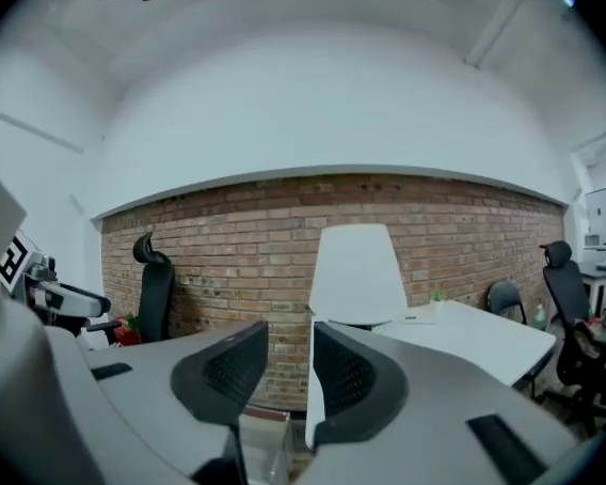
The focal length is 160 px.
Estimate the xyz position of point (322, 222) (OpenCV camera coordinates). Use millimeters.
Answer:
(100, -100, 812)

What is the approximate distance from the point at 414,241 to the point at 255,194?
0.891 m

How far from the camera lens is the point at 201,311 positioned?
0.823m

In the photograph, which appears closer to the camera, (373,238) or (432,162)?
(373,238)

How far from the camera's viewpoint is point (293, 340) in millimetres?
780

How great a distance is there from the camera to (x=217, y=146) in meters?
0.723

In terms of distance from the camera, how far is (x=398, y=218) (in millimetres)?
789

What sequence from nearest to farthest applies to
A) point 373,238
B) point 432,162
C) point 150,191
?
point 373,238, point 432,162, point 150,191

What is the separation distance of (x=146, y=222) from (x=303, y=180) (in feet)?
3.848

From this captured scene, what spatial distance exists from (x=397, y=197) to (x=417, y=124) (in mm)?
427

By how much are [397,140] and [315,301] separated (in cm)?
83.9

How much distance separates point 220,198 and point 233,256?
1.163ft

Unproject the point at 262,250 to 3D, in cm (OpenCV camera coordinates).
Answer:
(-20.7, 4.2, 82.3)

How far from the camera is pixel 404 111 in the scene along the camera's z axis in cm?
67.3

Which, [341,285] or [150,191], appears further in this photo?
[150,191]

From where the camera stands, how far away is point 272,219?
2.724 feet

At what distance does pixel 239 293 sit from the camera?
81.5cm

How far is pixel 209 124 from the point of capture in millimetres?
738

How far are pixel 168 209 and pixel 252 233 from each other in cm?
66.9

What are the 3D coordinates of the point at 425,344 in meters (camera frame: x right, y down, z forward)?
(0.406, 0.332, 0.415)

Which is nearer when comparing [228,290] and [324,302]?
[324,302]

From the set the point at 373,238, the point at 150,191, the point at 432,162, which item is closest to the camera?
the point at 373,238

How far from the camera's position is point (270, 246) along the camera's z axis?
82.2 cm
